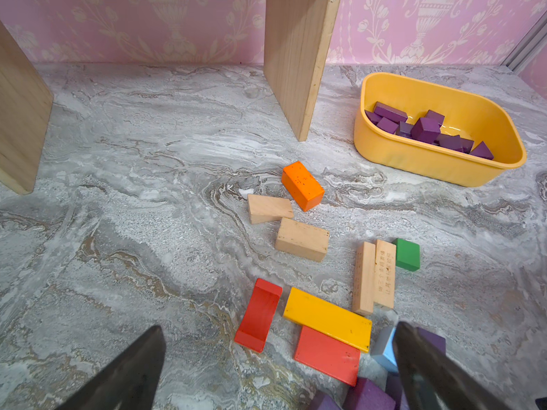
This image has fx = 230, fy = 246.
From where the camera sits, does point (336,142) lie nearer than point (281,276)? (Y/N) Answer: N
How far away does point (28,226) sit from the point where this was shot? Roughly is fine. Answer: approx. 28 cm
What is the distance between the camera and point (382,21)? Roughly is fine. Answer: approx. 51 cm
Compute the depth of point (71,374) in camera coordinates. Roughly is fine. Answer: approx. 22 cm
Compare point (535,282) with point (58,288): which one is closer to the camera? Answer: point (58,288)
